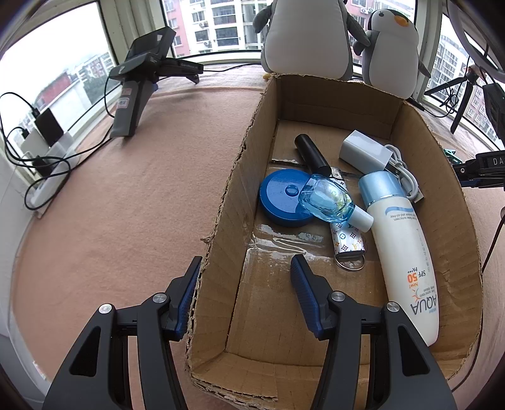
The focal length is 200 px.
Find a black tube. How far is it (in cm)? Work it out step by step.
Pixel: (311, 155)
Opposite edges: (303, 163), (320, 151)
Apparent size = √((320 - 303)² + (163 - 151)²) = 21 px
Actual size ≈ 1.7 cm
Depth = focal length · actual size / apparent size = 200 · 1.7 / 21 = 16.2 cm
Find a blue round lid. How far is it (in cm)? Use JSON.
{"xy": [284, 196], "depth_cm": 14.0}
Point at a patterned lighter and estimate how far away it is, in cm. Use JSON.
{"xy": [347, 243], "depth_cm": 11.7}
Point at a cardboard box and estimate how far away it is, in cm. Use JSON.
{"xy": [239, 176], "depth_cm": 10.0}
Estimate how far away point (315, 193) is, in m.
0.124
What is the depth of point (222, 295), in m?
0.090
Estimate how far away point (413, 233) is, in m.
0.096
